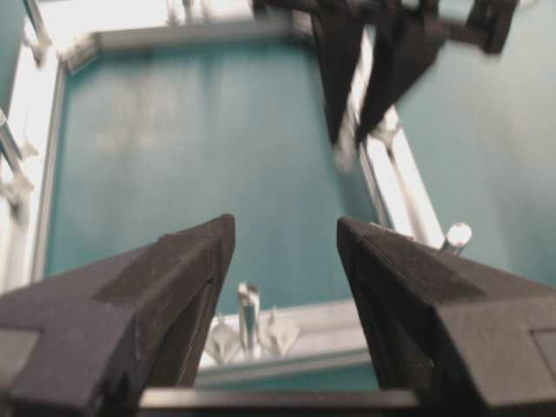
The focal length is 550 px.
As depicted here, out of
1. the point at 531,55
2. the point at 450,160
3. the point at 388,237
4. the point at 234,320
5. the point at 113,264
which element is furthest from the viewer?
the point at 531,55

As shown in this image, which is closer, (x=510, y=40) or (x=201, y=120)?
(x=201, y=120)

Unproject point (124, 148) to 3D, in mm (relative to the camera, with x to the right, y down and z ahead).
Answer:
(-119, -47, 456)

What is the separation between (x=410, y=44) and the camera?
26.6 cm

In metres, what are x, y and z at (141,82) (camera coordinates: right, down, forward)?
(-0.116, -0.111, 0.503)

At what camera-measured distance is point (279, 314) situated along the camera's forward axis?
332 millimetres

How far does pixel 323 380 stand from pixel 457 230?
0.405 feet

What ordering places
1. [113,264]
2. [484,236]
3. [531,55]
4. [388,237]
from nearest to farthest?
1. [113,264]
2. [388,237]
3. [484,236]
4. [531,55]

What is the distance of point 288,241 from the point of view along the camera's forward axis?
40.4cm

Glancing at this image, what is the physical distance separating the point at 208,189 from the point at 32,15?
226mm

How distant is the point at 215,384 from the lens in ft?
1.091

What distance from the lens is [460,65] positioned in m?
0.526

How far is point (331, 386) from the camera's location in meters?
0.342

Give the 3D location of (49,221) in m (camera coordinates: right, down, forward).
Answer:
(-0.161, 0.012, 0.408)

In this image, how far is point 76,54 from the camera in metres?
0.510

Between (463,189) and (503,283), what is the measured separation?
37.1cm

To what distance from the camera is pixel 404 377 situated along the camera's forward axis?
115 millimetres

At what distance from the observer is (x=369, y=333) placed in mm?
135

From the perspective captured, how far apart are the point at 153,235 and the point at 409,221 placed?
0.606 ft

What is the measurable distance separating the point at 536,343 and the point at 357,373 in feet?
0.953

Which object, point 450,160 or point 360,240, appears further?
point 450,160

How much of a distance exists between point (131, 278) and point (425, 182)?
379mm

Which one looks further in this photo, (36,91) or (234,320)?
(36,91)
